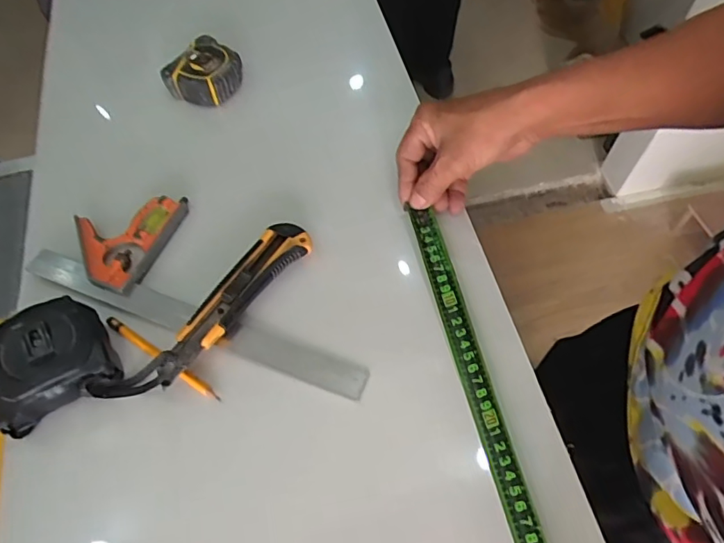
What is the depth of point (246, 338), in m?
0.436
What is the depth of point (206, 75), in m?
0.529
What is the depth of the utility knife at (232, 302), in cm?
42.1
